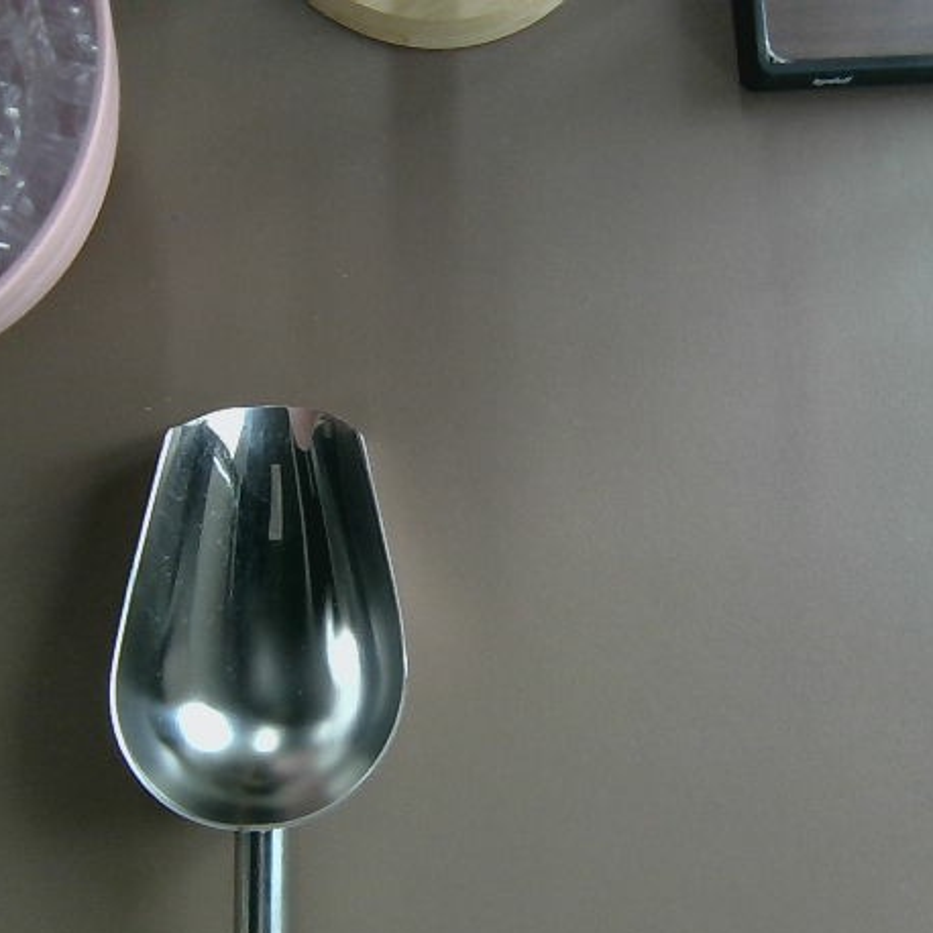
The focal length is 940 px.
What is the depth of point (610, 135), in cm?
37.7
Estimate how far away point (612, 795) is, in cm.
36.8
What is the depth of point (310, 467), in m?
0.35
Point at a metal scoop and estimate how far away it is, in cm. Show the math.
Pixel: (257, 681)
Endpoints: (114, 662), (396, 718)
Size in pixels = sqrt((396 - 114)^2 + (718 - 662)^2) = 288 px
True size: about 9.7 cm
Distance = focal length * true size / size in pixels = 940 * 9.7 / 288 = 31.7 cm
